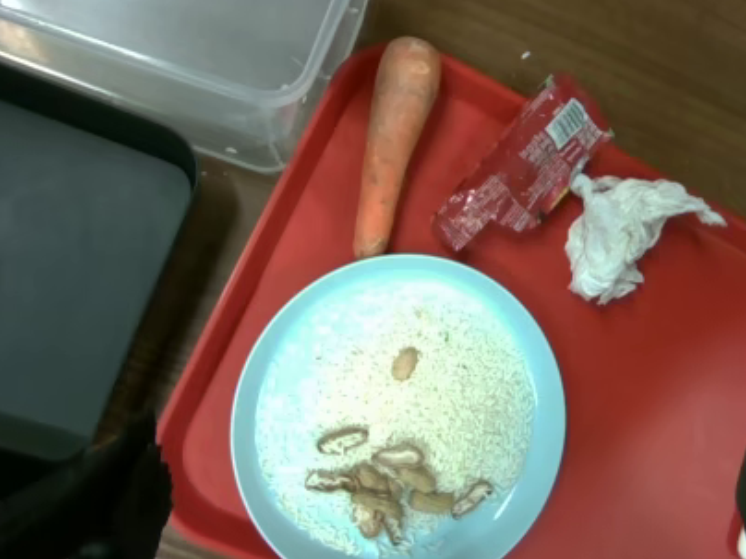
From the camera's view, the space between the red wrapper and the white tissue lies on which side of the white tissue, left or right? left
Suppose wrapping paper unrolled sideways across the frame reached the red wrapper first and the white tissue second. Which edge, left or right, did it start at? left
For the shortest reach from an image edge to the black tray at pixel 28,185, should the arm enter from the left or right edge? left
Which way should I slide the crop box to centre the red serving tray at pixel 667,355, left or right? right
